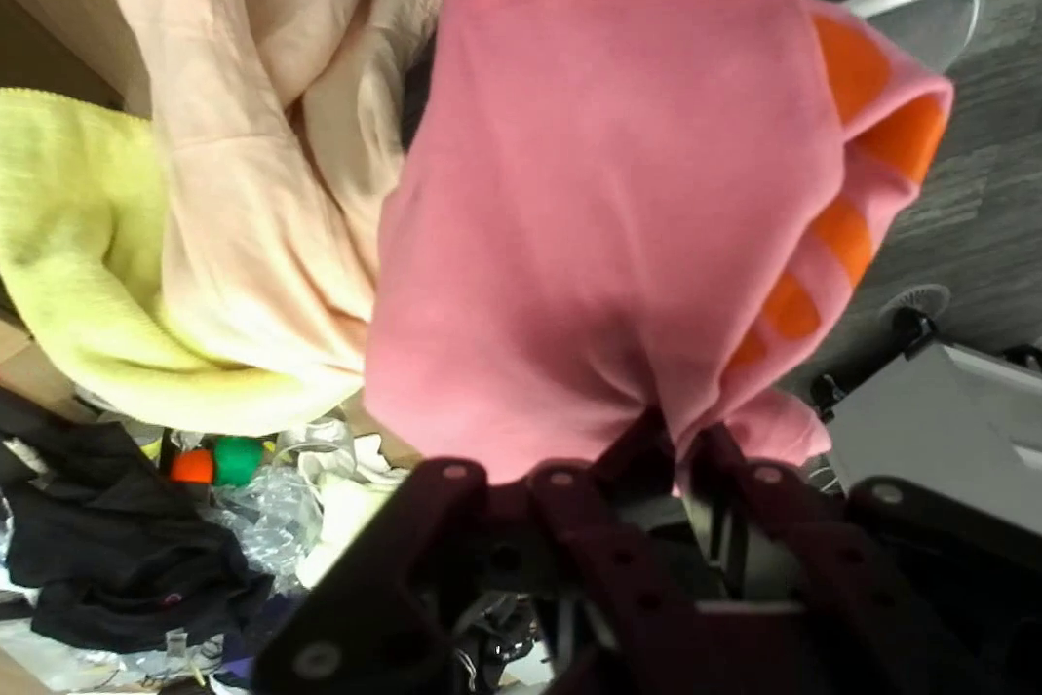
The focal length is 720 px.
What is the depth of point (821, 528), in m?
0.104
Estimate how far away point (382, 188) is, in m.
0.281
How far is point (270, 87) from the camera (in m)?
0.298
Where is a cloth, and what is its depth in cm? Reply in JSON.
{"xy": [135, 566], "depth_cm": 83.5}
